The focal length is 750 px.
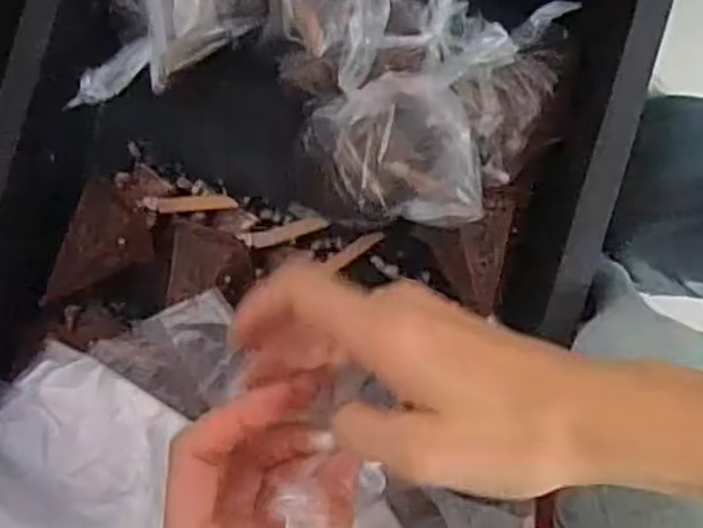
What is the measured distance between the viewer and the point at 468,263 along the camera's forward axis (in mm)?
410

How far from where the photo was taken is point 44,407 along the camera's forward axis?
39.8 cm

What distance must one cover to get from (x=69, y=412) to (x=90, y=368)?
25 mm

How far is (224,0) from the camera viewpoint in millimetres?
354

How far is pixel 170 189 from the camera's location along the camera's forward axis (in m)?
0.430

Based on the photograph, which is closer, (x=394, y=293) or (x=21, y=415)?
(x=394, y=293)

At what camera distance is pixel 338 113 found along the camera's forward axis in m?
0.391

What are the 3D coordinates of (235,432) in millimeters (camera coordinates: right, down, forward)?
(-42, 60, 277)

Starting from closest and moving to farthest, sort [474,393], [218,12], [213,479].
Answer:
[474,393] < [213,479] < [218,12]

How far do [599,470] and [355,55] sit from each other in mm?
239

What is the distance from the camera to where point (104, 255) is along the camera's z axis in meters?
0.411

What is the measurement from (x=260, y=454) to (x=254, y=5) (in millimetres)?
219

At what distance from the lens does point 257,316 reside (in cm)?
28.3

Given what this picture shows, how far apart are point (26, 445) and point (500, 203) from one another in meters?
0.284

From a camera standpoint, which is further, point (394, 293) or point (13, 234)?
point (13, 234)

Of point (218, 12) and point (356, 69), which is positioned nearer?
point (218, 12)

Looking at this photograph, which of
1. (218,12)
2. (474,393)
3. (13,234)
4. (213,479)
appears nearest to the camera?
(474,393)

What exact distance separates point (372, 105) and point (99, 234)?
0.543 ft

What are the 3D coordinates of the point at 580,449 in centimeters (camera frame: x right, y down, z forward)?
(7.1, 5.7, 24.5)

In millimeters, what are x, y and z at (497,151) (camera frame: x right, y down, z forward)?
(79, -62, 408)

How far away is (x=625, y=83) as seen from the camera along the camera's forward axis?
1.214 ft

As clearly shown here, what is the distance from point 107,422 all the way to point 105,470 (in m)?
0.024

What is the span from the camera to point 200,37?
13.93 inches
